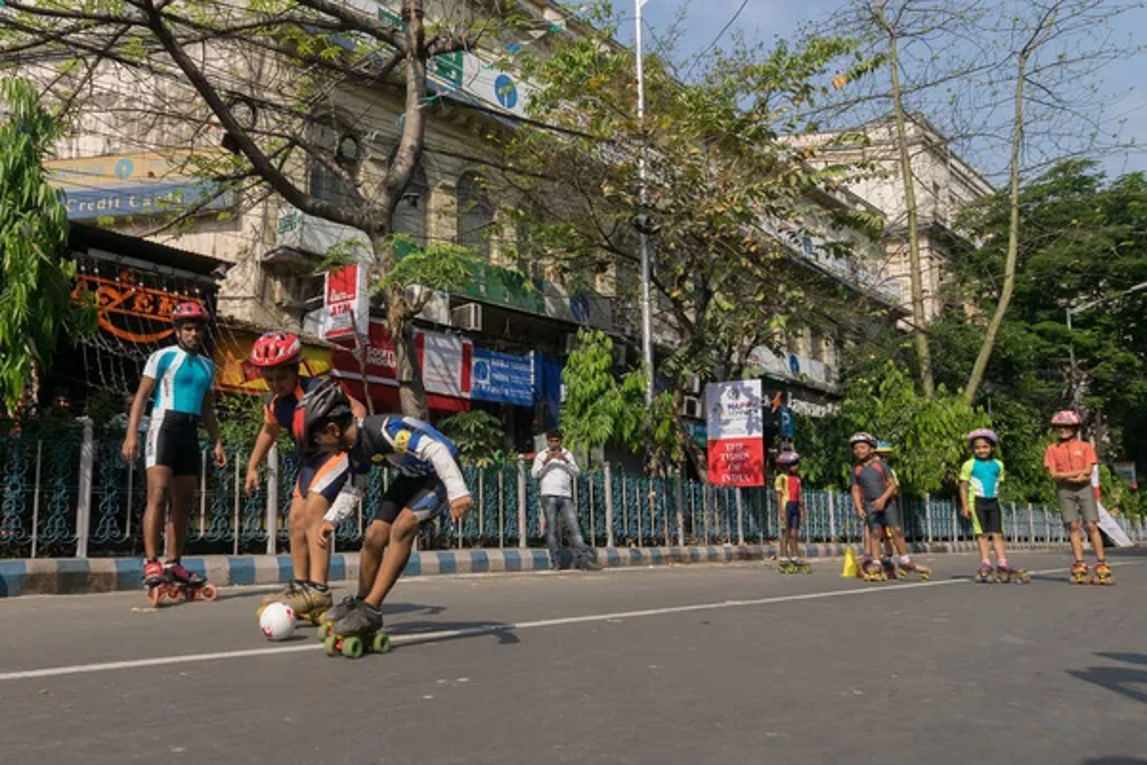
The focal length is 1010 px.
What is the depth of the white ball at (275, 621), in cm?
496.9
